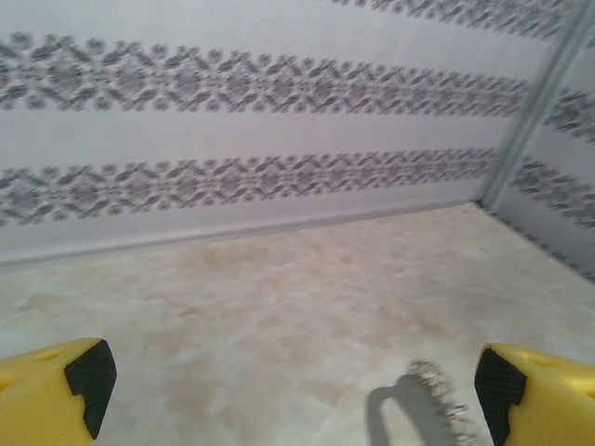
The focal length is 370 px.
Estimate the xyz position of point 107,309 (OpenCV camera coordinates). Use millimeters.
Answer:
(-193, 88, 380)

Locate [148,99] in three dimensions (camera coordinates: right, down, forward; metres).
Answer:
(-0.158, -0.140, 0.402)

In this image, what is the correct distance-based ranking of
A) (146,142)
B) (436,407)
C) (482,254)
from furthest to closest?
1. (482,254)
2. (146,142)
3. (436,407)

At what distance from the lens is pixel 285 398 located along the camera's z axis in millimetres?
334

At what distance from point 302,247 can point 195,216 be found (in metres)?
0.157

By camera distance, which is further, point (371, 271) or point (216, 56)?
point (371, 271)

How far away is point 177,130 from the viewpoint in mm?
435

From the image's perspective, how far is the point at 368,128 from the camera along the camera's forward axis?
564 millimetres

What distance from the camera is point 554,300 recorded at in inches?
20.47

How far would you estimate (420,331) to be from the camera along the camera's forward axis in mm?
429

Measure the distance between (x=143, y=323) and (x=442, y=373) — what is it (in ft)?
1.036

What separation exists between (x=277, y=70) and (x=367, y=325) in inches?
12.80

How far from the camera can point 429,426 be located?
1.091 feet

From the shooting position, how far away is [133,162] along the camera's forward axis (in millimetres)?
433

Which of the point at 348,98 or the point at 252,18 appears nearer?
the point at 252,18

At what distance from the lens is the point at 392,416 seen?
33.5 centimetres

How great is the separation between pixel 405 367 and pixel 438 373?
1.36 inches
